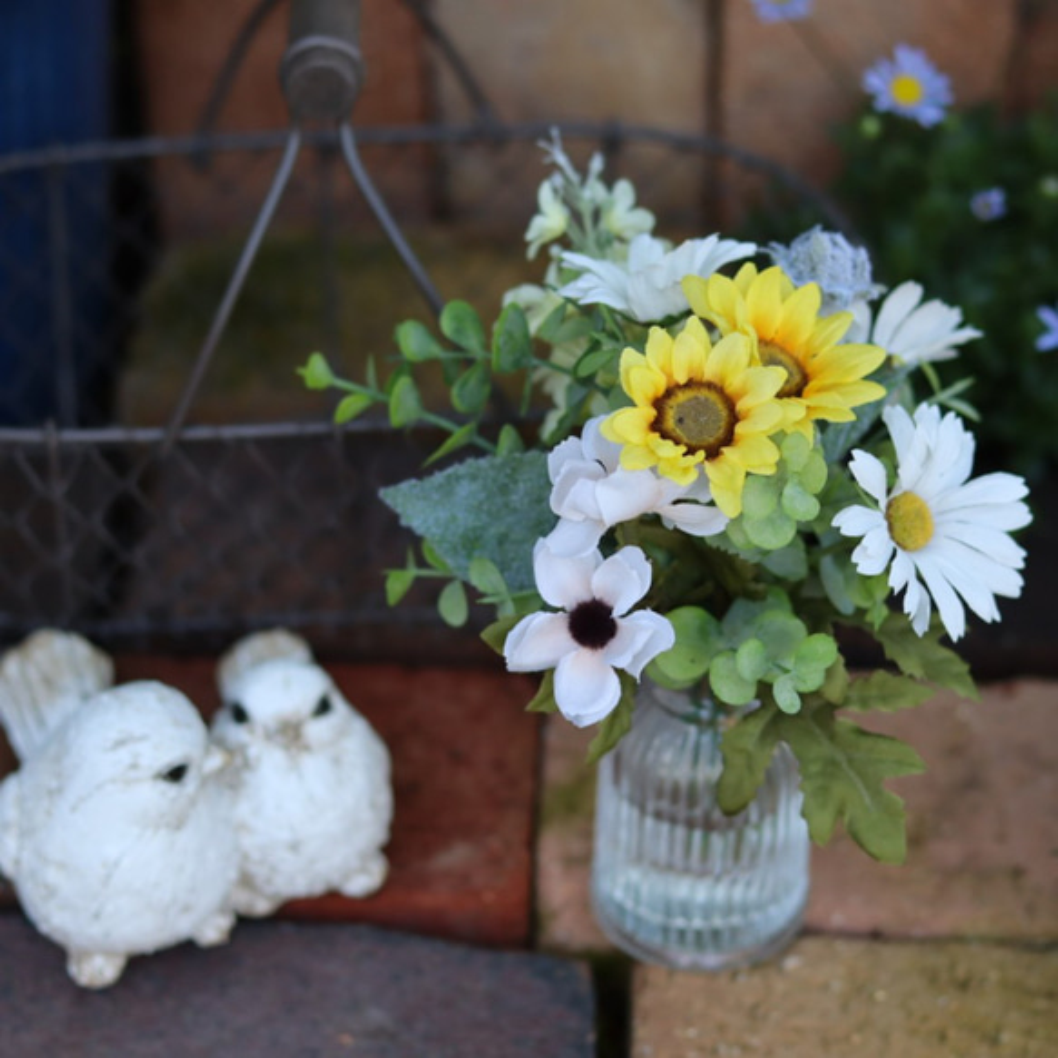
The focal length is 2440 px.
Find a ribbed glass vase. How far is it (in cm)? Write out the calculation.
Pixel: (694, 844)
Opposite edges: (643, 681), (734, 964)
Size in the image = sqrt((734 - 643)^2 + (964 - 681)^2) = 297 px
Physical size ≈ 10.2 cm
Distance = focal length * physical size / size in the image = 2440 * 10.2 / 297 = 83.8 cm
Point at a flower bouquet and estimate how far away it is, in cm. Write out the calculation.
Pixel: (708, 539)
Opposite edges: (599, 162), (795, 924)
Size in the image = sqrt((795 - 599)^2 + (924 - 162)^2) = 787 px
Physical size ≈ 23.4 cm
Distance = focal length * physical size / size in the image = 2440 * 23.4 / 787 = 72.5 cm
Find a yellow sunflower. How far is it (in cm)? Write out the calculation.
Pixel: (792, 340)
Opposite edges: (688, 276), (868, 401)
Size in the image = sqrt((868 - 688)^2 + (401 - 276)^2) = 219 px
Physical size ≈ 6.1 cm
Distance = focal length * physical size / size in the image = 2440 * 6.1 / 219 = 68.0 cm
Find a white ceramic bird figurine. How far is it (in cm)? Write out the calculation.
Pixel: (300, 775)
Opposite edges: (267, 634), (325, 891)
Size in the image = sqrt((325 - 267)^2 + (891 - 634)^2) = 263 px
Physical size ≈ 9.1 cm
Distance = focal length * physical size / size in the image = 2440 * 9.1 / 263 = 84.4 cm
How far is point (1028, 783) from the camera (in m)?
0.93
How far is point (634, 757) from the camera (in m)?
0.82
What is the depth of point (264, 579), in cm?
101.2
